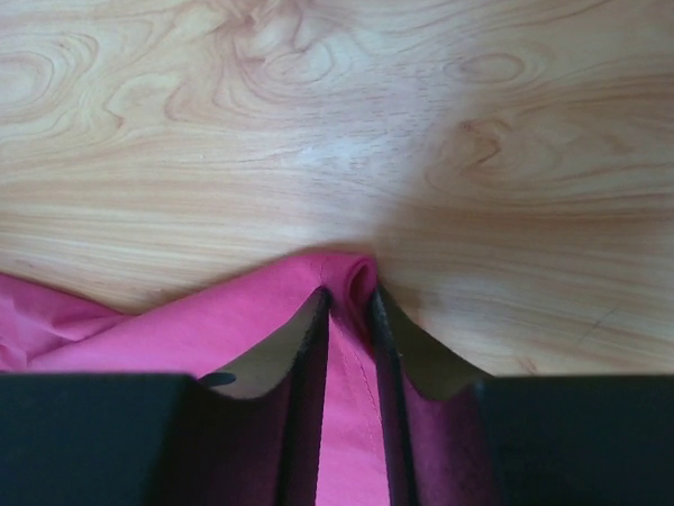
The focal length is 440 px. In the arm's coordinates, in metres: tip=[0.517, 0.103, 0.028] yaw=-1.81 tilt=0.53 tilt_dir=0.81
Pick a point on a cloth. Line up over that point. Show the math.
Cloth: pixel (53, 331)
Spot straight below the gripper: (351, 295)
Offset right in the image: about -0.207 m
Offset up in the image: about -0.105 m
Image right, in the arm's axes = (cos(yaw), sin(yaw)) = (cos(-1.81), sin(-1.81)) = (-0.237, -0.972)
Image up, in the arm's axes = (-sin(yaw), cos(yaw)) = (0.972, -0.237)
Move = offset right * image right + offset up * image up = -0.207 * (-0.237, -0.972) + (-0.105) * (0.972, -0.237) = (-0.053, 0.226) m
Goal = tip + move = (0.517, 0.103) + (-0.053, 0.226) = (0.464, 0.329) m
Distance to move = sqrt((-0.053)^2 + 0.226^2) = 0.232 m
Lined up before moving (within 0.02 m)? 0.232 >= 0.02, so no
